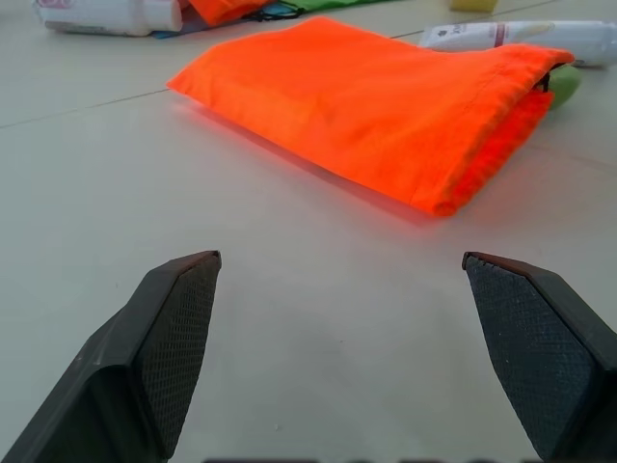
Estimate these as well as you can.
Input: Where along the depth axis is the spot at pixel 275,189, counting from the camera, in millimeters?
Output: 186 mm
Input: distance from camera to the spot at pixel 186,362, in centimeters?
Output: 8 cm
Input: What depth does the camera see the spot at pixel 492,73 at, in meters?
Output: 0.19 m
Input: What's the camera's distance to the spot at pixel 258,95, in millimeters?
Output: 214 mm
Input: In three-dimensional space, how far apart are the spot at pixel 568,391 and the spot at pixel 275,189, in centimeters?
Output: 14 cm
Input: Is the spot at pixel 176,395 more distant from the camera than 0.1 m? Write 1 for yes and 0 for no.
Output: 0
